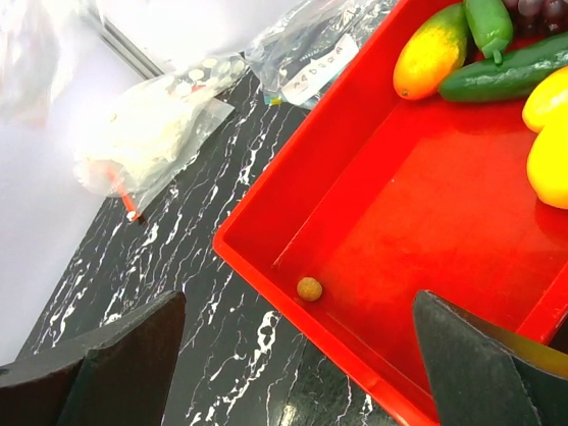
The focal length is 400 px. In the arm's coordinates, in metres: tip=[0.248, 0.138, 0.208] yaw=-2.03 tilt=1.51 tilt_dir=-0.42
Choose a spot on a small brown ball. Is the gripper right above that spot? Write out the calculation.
Small brown ball: pixel (309, 290)
Where the gripper would land: (449, 409)
Error right in the picture ≈ -0.098 m
Error up in the picture ≈ 0.115 m
Picture right, in the arm's axes = (cos(yaw), sin(yaw)) = (cos(-2.03), sin(-2.03)) = (-0.443, -0.896)
Picture up, in the arm's axes = (-sin(yaw), cos(yaw)) = (0.896, -0.443)
Move = error right × picture right + error up × picture up = -0.098 × (-0.443, -0.896) + 0.115 × (0.896, -0.443) = (0.146, 0.037) m
Target = tip + move = (0.248, 0.138) + (0.146, 0.037) = (0.394, 0.175) m
Length of the move = √(0.146² + 0.037²) = 0.151 m
Lined up (within 0.02 m)? 0.151 ≥ 0.02, so no
